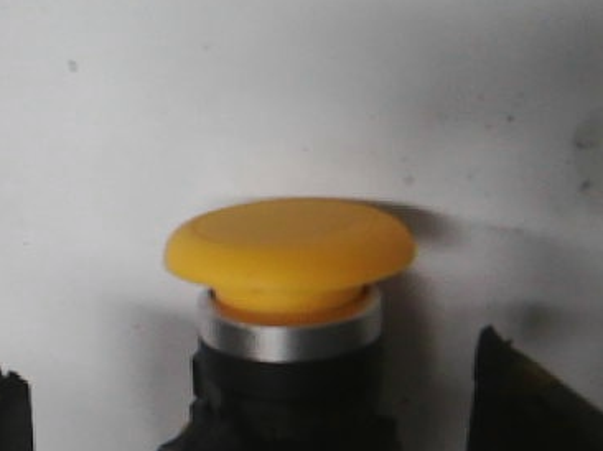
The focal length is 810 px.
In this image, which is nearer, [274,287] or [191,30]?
[274,287]

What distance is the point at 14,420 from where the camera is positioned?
0.11m

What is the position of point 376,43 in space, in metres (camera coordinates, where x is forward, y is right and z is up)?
(0.135, 0.012, 0.030)

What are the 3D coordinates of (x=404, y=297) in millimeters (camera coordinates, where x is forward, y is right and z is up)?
(143, 18, -12)

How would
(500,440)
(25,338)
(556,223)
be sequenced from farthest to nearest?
(25,338) > (556,223) > (500,440)

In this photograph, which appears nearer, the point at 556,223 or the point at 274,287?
the point at 274,287

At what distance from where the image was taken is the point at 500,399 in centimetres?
10.7

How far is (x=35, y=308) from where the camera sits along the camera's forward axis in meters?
0.16

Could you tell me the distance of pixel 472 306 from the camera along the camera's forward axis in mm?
140

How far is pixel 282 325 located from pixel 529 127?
2.04 inches

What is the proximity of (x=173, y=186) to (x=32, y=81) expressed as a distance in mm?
34

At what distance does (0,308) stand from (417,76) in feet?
0.30

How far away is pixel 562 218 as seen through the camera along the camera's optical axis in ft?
0.44

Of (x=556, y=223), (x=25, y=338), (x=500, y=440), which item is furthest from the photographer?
(x=25, y=338)

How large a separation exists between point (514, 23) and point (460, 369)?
0.06 meters

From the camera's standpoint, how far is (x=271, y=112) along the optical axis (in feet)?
0.46

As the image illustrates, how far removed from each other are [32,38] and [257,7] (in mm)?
44

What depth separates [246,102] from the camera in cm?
14.1

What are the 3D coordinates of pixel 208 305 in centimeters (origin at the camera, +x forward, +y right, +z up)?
(12.1, -1.4, -1.2)

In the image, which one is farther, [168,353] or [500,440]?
[168,353]

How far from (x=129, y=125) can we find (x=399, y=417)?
0.07 metres

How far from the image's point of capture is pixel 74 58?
0.15 meters

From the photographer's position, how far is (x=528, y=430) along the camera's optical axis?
0.10m
